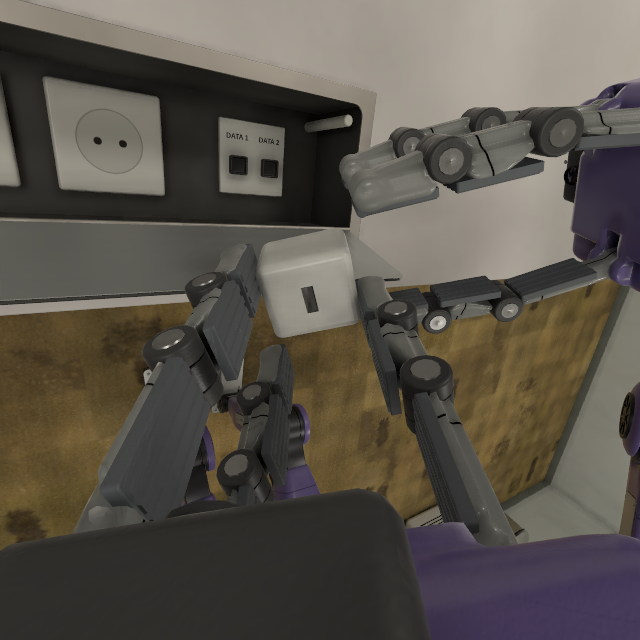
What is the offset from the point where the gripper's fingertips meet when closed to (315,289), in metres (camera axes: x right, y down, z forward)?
(-0.001, -0.017, -0.005)

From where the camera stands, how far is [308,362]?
1.375 m

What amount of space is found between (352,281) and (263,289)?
0.037 m

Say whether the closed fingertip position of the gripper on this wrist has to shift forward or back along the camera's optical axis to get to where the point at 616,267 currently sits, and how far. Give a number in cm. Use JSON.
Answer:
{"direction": "forward", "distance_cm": 2.0}

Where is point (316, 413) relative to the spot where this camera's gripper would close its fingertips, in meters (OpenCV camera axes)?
(-0.013, 0.382, 1.337)

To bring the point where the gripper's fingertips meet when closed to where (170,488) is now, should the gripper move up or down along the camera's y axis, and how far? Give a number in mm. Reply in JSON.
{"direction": "down", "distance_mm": 30}

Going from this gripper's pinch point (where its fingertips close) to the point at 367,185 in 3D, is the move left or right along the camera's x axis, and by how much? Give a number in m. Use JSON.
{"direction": "right", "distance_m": 0.018}

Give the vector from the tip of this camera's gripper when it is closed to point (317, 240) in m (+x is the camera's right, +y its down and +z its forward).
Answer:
(0.000, -0.039, 0.003)

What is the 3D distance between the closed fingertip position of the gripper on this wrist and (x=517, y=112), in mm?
138

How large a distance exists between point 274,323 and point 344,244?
0.045m

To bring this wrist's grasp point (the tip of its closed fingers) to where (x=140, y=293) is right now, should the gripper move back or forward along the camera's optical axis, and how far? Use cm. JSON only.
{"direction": "forward", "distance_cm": 5.0}

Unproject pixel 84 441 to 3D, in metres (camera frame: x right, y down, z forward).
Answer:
(-0.695, 0.358, 1.064)

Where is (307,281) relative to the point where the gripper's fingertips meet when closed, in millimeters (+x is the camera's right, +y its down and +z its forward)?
(-4, -20, -7)

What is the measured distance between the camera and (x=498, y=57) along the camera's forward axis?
38.9 centimetres

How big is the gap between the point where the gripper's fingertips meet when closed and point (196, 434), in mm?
76

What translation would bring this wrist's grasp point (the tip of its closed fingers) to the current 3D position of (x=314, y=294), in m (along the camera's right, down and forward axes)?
(-0.001, -0.015, 0.001)

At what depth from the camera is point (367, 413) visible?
1.650 metres

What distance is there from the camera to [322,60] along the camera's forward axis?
0.302 metres

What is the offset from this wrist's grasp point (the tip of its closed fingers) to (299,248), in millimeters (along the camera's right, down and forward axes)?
(-7, -35, -1)

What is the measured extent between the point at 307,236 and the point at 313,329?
0.043 m
